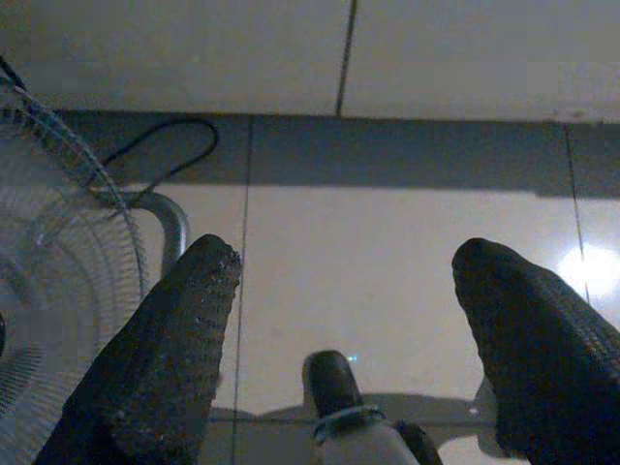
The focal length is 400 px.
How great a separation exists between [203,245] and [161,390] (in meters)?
0.04

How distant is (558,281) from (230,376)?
610 mm

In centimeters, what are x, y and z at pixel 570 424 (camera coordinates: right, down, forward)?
(4.0, 2.9, 6.1)

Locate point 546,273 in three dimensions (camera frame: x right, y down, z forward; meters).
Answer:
(0.046, 0.007, 0.078)

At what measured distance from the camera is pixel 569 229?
2.193 feet

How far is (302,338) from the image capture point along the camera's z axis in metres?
0.63

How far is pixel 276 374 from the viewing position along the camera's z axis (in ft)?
2.03

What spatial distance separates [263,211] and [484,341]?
0.60 metres

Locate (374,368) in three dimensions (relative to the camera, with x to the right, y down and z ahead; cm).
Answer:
(9.5, 20.7, 61.9)

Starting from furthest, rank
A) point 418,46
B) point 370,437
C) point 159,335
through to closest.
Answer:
point 418,46
point 370,437
point 159,335

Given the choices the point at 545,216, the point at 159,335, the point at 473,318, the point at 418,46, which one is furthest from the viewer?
the point at 545,216

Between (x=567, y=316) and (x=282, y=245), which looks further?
(x=282, y=245)

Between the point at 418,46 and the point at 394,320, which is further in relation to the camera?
the point at 394,320

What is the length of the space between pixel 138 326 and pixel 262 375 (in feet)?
1.93

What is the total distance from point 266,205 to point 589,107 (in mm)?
521

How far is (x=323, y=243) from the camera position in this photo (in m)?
0.66

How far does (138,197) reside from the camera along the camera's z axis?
64.4cm

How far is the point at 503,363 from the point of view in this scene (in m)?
0.08

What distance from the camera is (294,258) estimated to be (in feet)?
2.14

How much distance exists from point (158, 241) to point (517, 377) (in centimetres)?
63.8

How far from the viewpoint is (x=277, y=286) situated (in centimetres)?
64.3

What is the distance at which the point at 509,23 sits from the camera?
42.3 cm

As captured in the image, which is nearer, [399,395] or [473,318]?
[473,318]
